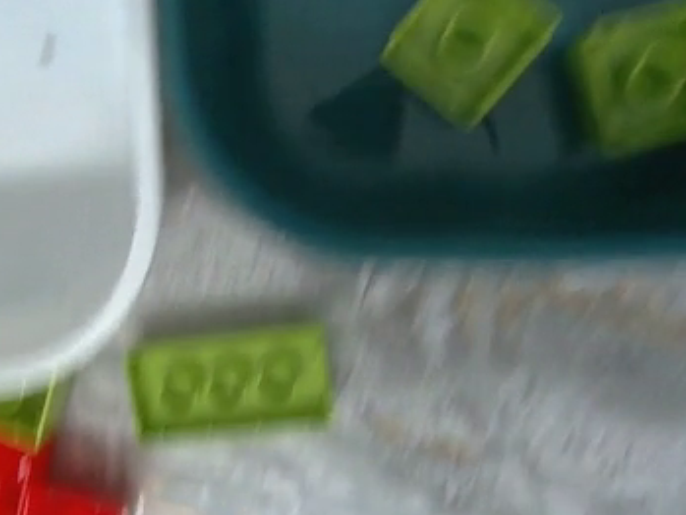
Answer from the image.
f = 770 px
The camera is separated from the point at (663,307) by 24.6 centimeters.
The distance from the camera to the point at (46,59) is 22.9 centimeters.
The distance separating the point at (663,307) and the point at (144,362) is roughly 16.1 centimeters.
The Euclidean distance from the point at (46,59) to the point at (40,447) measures 12.2 centimeters.
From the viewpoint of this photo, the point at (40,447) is 23.4 centimeters away.
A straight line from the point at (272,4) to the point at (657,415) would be 17.3 centimeters long.
